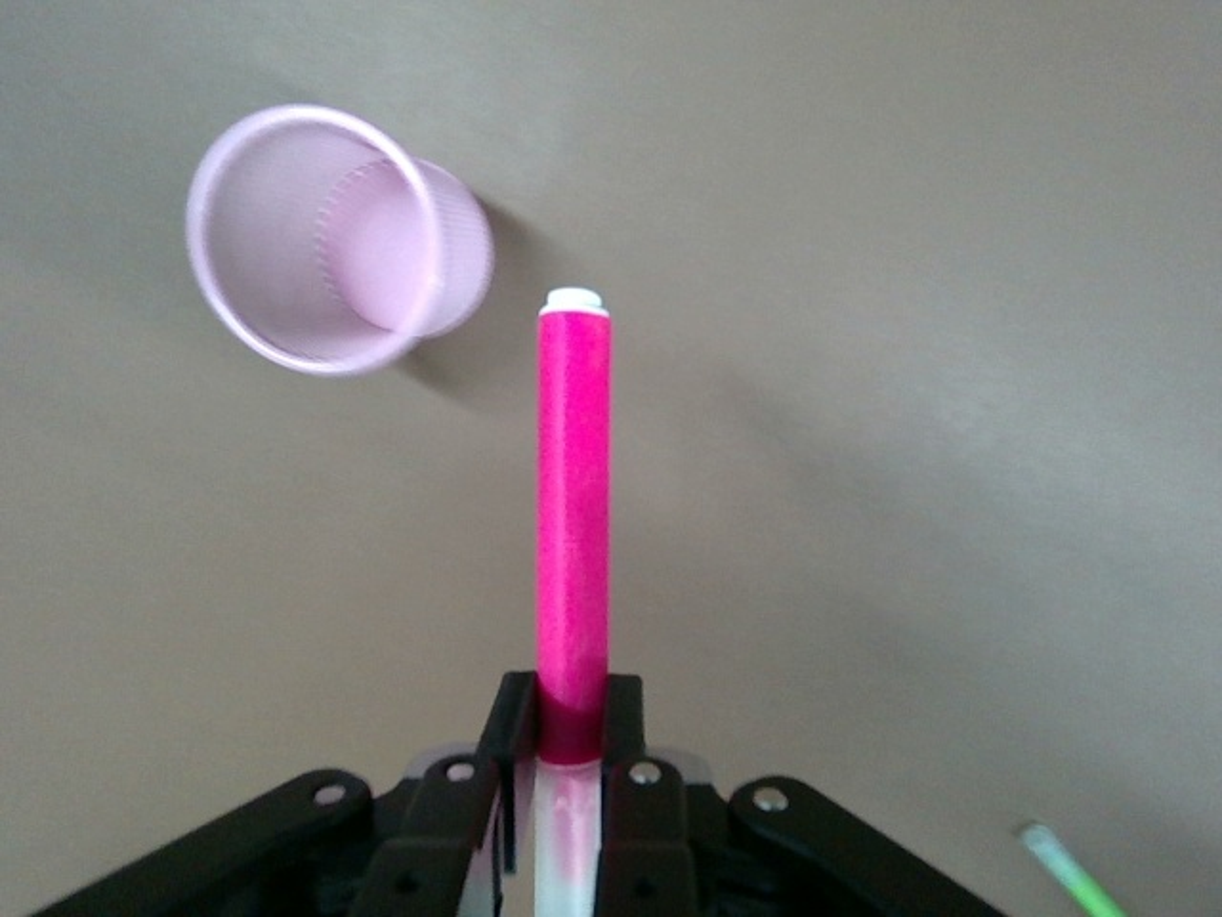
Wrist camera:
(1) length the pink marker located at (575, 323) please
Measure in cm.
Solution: 9.5 cm
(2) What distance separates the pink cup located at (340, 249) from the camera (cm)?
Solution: 34.5 cm
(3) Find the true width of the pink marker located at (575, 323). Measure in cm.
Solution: 1.4 cm
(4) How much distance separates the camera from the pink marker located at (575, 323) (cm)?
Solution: 14.7 cm
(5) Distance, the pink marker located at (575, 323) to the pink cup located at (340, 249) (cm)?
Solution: 24.4 cm
